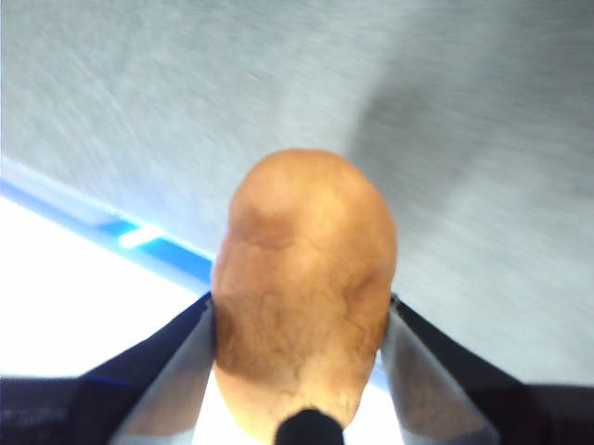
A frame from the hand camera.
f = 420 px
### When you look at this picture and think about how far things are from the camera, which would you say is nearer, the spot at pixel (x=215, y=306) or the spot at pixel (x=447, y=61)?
The spot at pixel (x=215, y=306)

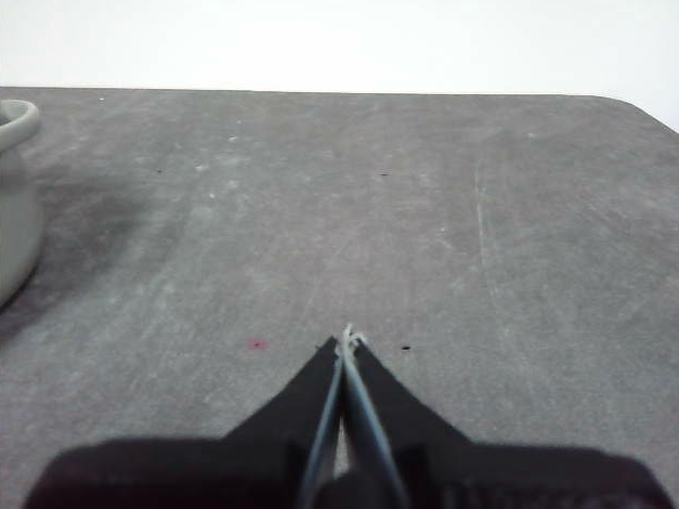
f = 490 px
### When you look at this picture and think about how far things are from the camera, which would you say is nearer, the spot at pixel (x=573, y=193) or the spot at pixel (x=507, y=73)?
The spot at pixel (x=573, y=193)

